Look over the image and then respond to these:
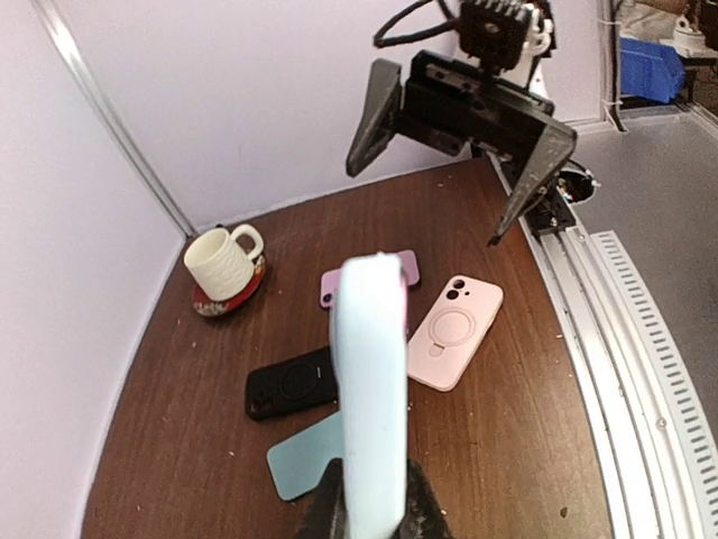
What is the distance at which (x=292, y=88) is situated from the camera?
650 millimetres

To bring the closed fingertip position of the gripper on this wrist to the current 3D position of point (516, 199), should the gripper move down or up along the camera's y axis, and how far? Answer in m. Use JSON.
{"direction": "up", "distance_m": 0.099}

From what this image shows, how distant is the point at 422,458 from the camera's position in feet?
1.158

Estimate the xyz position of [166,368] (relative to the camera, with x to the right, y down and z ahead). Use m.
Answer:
(-0.340, 0.148, 0.561)

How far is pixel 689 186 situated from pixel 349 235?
59.7 cm

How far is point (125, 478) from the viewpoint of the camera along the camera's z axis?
43.0 centimetres

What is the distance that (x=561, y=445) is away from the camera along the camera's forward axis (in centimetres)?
31.3

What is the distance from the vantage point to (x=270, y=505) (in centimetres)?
35.9

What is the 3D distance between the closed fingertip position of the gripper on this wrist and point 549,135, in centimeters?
20.5

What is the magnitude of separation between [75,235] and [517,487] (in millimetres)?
794

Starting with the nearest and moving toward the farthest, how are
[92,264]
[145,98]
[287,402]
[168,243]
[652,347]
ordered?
[652,347] < [287,402] < [92,264] < [145,98] < [168,243]

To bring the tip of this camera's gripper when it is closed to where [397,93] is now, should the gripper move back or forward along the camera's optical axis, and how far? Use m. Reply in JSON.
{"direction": "forward", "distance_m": 0.137}

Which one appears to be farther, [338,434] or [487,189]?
[487,189]

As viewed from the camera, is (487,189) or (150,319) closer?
(487,189)

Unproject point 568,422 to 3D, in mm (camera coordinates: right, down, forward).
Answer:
(200, 142, 325)

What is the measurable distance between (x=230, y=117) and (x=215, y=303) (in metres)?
0.386

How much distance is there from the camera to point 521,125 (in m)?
0.213

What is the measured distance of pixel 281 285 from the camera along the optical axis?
0.604m

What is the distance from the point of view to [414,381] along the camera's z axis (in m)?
0.417

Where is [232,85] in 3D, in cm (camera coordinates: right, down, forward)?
(-26.9, -38.3, 64.3)

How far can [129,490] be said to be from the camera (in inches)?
16.32

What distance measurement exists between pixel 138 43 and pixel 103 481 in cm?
80.0

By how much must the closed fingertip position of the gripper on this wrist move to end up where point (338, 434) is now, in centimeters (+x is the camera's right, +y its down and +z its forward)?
(-3.6, 11.6, 30.1)

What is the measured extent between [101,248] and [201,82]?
1.268 ft

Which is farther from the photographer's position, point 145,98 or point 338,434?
point 145,98

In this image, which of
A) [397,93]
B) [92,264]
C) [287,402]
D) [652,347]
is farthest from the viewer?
[92,264]

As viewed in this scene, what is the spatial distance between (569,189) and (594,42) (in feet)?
1.067
